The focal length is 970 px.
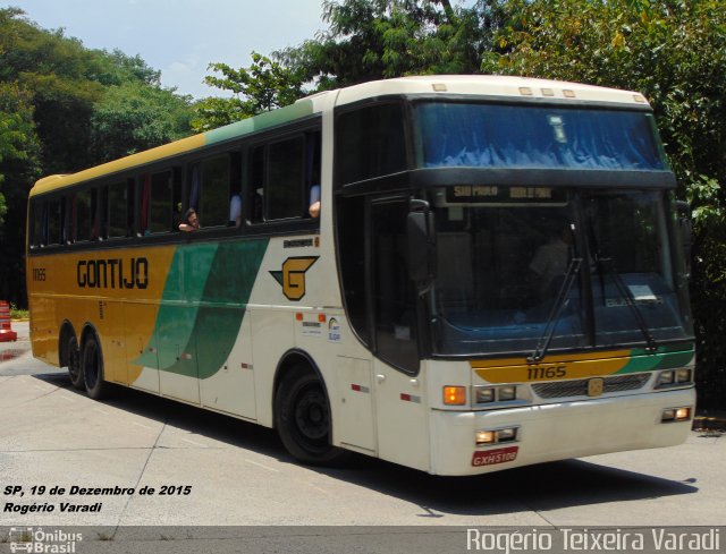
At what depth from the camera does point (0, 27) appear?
5184 cm

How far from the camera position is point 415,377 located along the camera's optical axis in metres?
7.53

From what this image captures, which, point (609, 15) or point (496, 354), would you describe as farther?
point (609, 15)

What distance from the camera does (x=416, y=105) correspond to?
764 cm

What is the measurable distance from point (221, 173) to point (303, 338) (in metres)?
2.65

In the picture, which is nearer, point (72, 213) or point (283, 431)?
point (283, 431)

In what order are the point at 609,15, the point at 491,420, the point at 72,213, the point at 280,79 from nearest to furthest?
the point at 491,420, the point at 609,15, the point at 72,213, the point at 280,79

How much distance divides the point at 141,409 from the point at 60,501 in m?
5.99

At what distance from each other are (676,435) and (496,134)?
2931 millimetres

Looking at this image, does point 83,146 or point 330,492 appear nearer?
point 330,492

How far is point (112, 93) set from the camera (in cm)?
5588

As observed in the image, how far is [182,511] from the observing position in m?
7.74

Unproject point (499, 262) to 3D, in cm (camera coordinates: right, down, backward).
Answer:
(105, -11, -750)

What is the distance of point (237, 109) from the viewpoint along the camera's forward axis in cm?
3306

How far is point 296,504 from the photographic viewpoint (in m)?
7.95

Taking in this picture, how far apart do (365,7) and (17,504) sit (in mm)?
19341

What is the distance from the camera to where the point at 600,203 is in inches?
312

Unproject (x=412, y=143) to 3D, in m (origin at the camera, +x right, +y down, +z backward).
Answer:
(0.38, -1.04, -7.59)

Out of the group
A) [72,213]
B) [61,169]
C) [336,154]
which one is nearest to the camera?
[336,154]

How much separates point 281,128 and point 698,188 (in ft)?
17.1

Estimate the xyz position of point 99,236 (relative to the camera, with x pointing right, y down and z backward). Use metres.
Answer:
(-3.95, -0.61, -14.59)

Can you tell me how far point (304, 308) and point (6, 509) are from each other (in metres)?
3.12

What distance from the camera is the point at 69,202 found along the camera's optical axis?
15875 mm
